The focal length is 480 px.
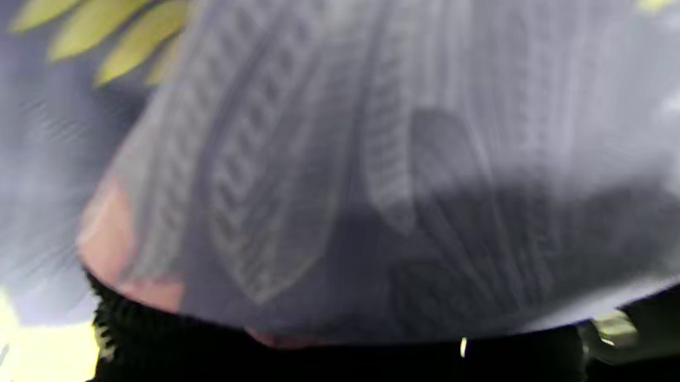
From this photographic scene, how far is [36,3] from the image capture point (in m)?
0.091

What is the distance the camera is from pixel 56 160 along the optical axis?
112 millimetres

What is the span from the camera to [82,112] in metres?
0.108

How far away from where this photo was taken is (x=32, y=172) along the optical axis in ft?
0.365

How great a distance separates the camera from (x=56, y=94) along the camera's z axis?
0.104 m

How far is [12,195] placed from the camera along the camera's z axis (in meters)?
0.112
